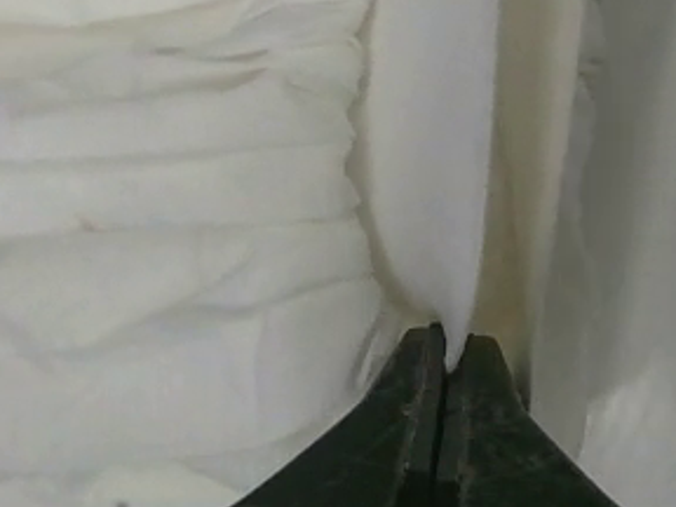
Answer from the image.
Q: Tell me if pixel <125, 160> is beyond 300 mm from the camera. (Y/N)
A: N
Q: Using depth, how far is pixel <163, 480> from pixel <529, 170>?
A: Approximately 109 mm
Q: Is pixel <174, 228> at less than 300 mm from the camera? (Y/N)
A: Y
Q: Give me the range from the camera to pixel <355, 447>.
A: Approximately 95 mm
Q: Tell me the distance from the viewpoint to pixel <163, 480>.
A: Approximately 215 mm
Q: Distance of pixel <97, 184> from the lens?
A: Approximately 204 mm
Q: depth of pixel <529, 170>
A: Approximately 173 mm
